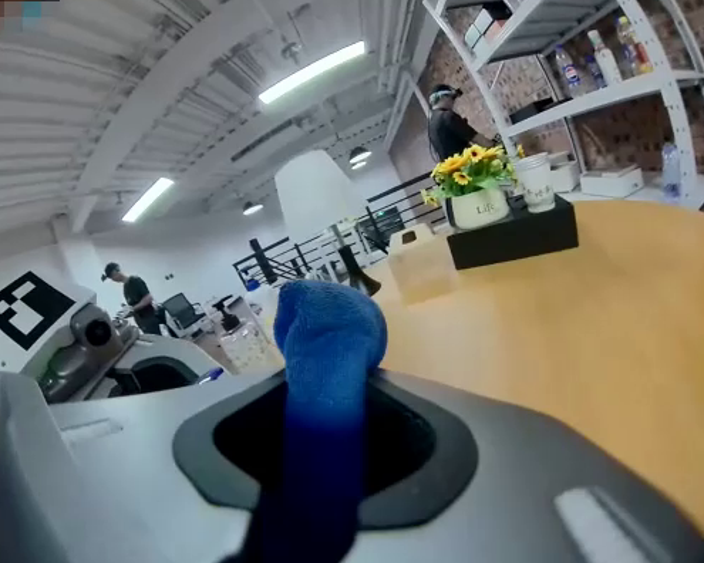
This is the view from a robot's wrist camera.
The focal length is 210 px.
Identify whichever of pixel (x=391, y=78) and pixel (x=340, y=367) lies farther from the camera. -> Pixel (x=391, y=78)
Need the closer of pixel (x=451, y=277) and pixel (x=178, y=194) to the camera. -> Pixel (x=451, y=277)
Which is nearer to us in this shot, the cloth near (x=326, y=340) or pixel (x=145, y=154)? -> The cloth near (x=326, y=340)
